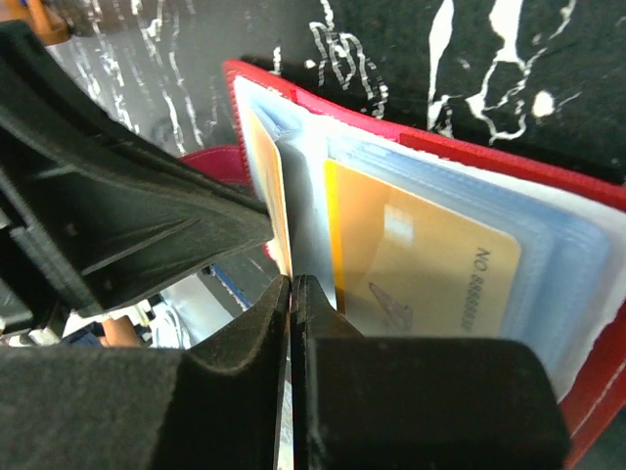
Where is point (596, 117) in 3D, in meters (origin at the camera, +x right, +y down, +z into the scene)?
(0.050, -0.021, 0.068)

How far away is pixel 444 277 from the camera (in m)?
0.099

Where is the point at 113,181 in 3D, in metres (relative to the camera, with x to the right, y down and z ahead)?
(-0.069, -0.020, 0.132)

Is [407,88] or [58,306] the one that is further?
[58,306]

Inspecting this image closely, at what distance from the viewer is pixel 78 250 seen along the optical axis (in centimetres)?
14.3

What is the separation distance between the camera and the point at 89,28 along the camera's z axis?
0.316 meters

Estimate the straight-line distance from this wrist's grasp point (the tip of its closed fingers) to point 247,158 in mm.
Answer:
59

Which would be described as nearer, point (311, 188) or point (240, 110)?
point (311, 188)

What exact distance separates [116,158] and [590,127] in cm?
13.8

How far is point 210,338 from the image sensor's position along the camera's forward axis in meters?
0.086

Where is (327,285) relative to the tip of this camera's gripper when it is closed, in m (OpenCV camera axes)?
(0.013, 0.001, 0.000)

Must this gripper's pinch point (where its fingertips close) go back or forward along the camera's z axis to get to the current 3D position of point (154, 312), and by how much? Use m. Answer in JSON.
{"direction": "forward", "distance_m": 0.767}

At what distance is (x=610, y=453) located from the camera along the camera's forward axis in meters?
0.096

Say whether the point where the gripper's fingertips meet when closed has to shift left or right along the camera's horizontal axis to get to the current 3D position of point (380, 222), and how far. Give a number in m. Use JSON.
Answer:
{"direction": "right", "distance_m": 0.027}

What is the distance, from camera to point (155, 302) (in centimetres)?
93.1

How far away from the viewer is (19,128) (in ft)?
0.362

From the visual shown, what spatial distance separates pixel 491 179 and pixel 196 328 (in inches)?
25.40

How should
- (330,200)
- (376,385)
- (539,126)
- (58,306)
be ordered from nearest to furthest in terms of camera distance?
1. (376,385)
2. (539,126)
3. (330,200)
4. (58,306)

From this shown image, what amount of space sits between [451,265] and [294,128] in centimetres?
6.6

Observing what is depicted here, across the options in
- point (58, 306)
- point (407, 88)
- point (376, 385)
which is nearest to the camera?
point (376, 385)

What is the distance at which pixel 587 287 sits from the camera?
0.241 feet

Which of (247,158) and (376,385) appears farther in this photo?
(247,158)

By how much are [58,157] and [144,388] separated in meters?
0.116

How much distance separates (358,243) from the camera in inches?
4.73

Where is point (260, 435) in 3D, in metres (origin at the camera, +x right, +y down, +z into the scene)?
(-0.010, 0.036, 0.069)
